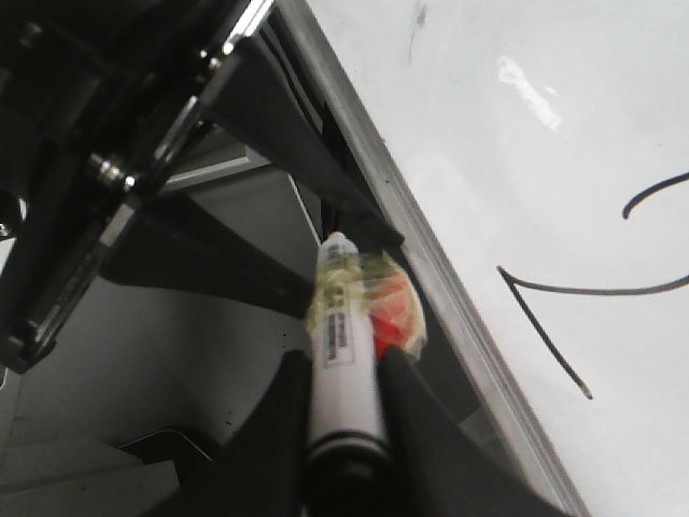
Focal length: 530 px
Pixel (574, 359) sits 22.6 centimetres from the camera.
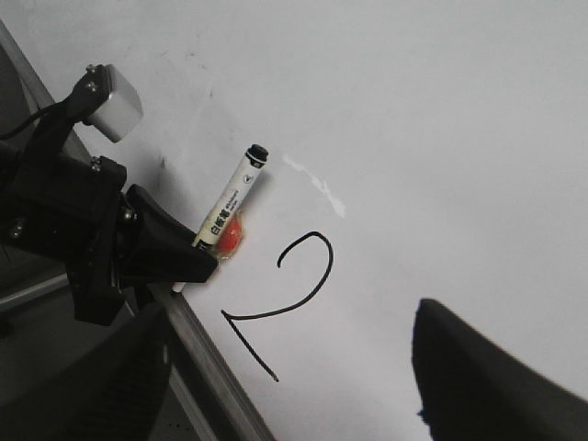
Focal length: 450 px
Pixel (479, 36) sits 27.0 centimetres from the camera.
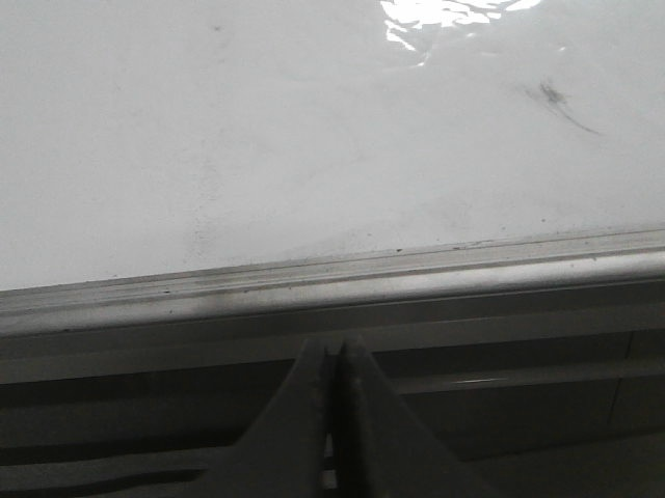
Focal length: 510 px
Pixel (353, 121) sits 21.6 centimetres from the camera.
